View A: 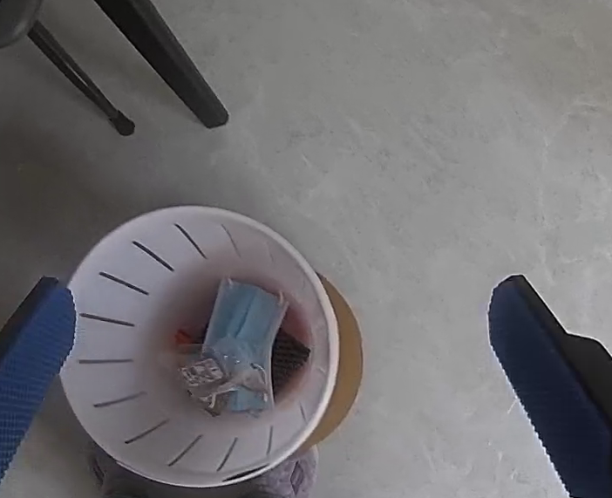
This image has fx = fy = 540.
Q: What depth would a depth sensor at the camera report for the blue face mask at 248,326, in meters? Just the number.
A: 0.631
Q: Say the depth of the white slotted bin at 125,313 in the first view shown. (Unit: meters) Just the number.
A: 0.550
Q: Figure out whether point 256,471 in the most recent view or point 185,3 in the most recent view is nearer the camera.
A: point 256,471 in the most recent view
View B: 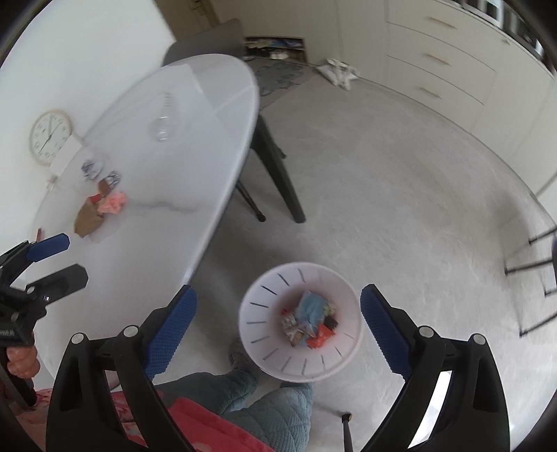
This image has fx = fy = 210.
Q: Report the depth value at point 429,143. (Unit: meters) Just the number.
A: 1.055
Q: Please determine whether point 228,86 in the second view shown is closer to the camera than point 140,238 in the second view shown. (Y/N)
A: N
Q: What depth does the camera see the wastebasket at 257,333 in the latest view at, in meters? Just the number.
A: 0.451
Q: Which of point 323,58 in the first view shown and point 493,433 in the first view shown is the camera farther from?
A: point 323,58 in the first view shown
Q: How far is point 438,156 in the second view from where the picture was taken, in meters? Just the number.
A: 1.008
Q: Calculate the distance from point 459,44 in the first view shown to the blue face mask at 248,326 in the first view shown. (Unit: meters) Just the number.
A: 0.759
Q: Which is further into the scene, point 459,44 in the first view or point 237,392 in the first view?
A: point 459,44 in the first view
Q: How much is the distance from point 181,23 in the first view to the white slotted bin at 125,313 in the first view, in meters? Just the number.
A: 0.800
